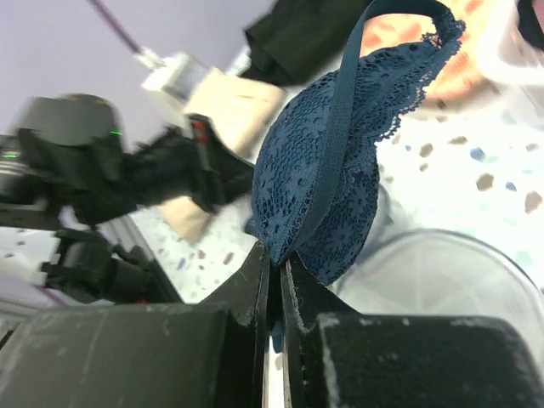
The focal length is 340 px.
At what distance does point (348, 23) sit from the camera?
491 mm

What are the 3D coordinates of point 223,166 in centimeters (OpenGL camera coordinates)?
(-6.0, 4.6, -36.0)

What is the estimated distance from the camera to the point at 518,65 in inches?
9.24

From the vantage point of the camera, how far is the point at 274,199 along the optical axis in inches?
4.90

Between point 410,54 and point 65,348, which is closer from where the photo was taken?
point 65,348

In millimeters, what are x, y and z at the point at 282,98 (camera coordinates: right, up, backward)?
(6, 182, -548)

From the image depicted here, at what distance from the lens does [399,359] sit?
0.031 metres

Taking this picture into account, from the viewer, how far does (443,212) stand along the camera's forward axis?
0.311m

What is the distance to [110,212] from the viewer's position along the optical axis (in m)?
0.307

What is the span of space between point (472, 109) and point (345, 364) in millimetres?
384

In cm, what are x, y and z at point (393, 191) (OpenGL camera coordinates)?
(12.2, 1.9, -35.3)

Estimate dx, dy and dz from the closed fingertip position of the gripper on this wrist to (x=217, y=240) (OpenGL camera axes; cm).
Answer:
(-8.9, -2.9, -34.2)

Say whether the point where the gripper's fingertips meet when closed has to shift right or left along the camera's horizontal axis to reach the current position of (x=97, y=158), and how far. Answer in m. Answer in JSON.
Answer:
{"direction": "left", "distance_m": 0.143}

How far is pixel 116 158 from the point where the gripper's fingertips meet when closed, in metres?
0.196

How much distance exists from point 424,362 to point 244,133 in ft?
1.668

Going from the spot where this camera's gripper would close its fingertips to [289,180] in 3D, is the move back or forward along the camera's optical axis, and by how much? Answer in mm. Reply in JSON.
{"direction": "back", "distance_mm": 27}

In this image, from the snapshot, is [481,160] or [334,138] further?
[481,160]

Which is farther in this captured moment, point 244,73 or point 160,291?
point 244,73

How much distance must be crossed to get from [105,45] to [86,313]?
74.5 cm

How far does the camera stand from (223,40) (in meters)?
0.745

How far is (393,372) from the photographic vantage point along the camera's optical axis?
0.030 meters

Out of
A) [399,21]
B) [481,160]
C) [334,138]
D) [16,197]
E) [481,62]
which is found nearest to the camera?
[334,138]

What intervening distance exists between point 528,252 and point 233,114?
0.438 metres

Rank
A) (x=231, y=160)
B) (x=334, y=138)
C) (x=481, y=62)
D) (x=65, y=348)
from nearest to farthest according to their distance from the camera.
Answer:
(x=65, y=348)
(x=334, y=138)
(x=481, y=62)
(x=231, y=160)

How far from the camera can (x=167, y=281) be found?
0.517 metres

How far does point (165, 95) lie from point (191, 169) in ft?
0.242

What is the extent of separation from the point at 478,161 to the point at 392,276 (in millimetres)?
136
